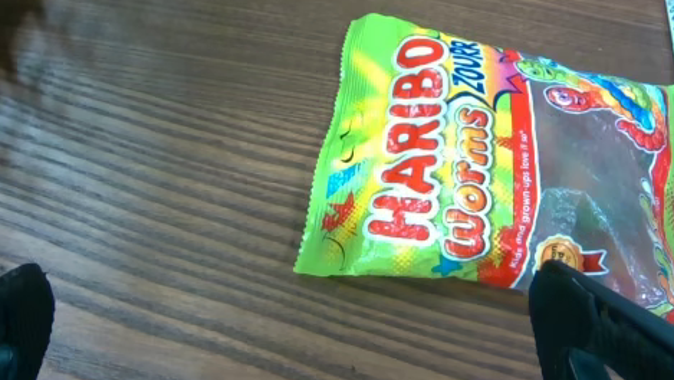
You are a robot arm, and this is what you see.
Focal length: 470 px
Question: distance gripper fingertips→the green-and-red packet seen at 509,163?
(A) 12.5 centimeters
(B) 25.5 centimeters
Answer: (A)

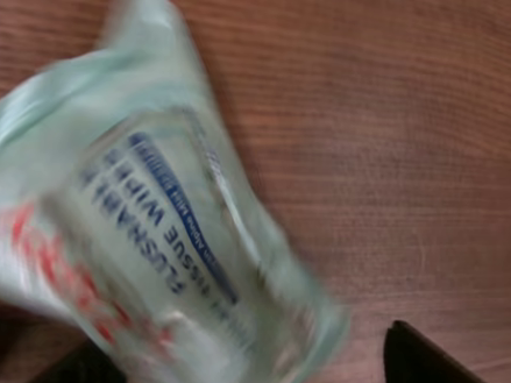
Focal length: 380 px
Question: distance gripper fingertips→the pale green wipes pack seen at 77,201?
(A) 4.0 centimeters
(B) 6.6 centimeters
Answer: (B)

